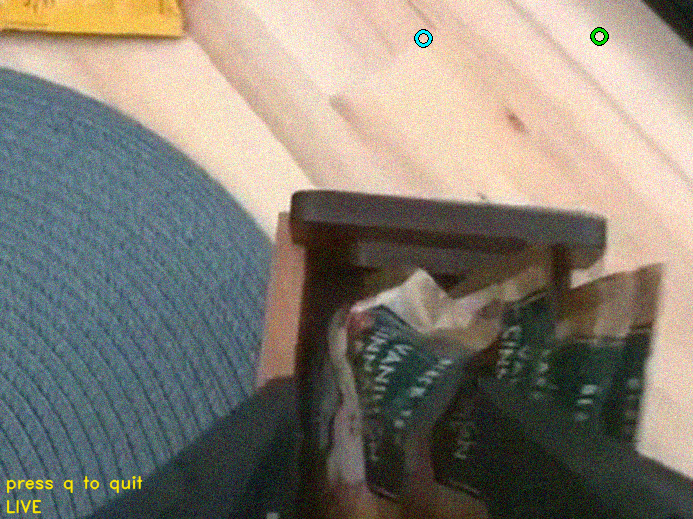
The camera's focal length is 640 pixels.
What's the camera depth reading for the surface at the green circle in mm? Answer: About 224 millimeters
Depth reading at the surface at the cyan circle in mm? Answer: About 226 millimeters
